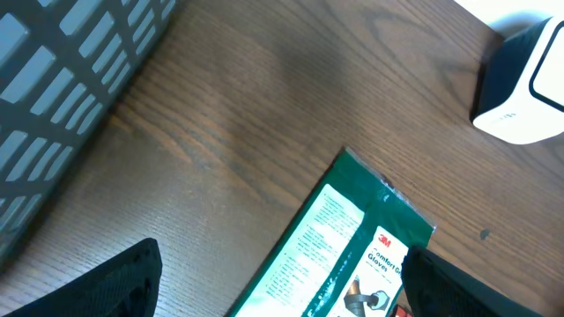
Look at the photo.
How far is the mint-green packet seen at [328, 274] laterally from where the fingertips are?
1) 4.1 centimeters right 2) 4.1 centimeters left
1
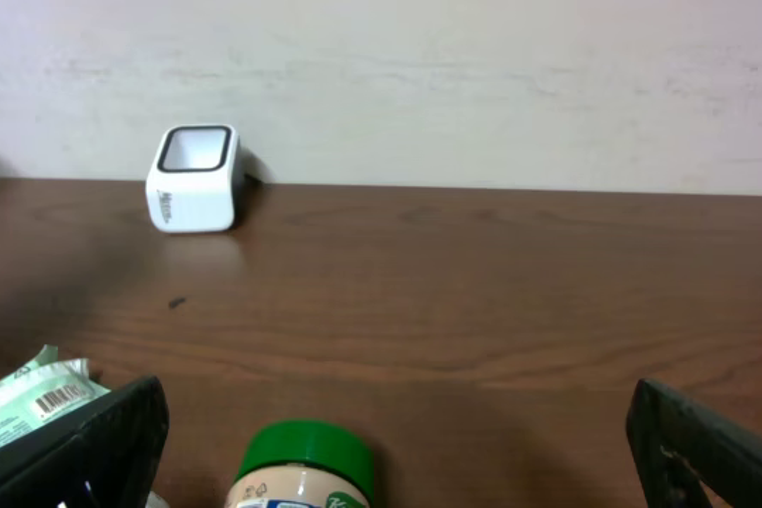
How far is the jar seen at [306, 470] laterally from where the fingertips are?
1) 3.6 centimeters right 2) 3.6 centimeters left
2
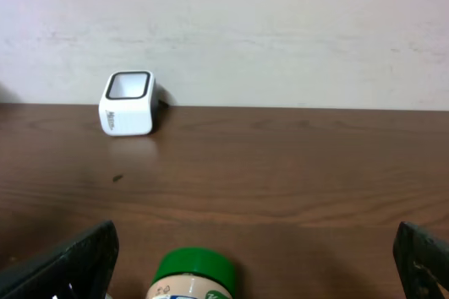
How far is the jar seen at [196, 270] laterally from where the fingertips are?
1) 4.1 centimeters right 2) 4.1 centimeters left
2
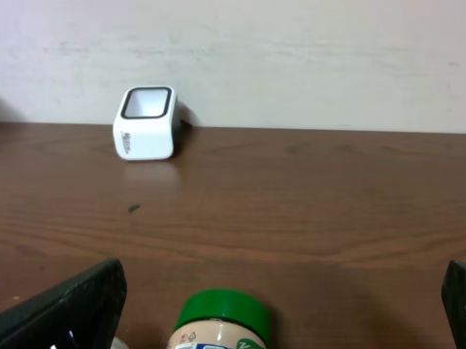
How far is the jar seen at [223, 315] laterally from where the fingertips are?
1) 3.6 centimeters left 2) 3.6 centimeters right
1
